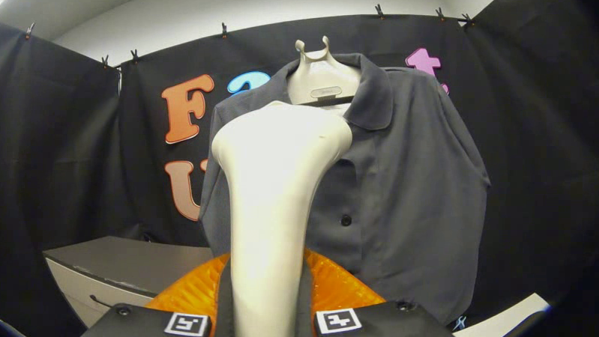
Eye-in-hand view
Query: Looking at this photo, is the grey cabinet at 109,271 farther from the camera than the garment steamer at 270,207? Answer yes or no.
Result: Yes
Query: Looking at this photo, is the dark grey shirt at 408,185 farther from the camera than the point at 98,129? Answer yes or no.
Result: No
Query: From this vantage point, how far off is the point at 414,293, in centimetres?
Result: Around 29.7 centimetres
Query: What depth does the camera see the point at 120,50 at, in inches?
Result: Around 53.4 inches
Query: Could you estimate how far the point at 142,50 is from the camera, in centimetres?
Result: Around 107.0 centimetres
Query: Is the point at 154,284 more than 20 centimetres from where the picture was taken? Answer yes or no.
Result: Yes
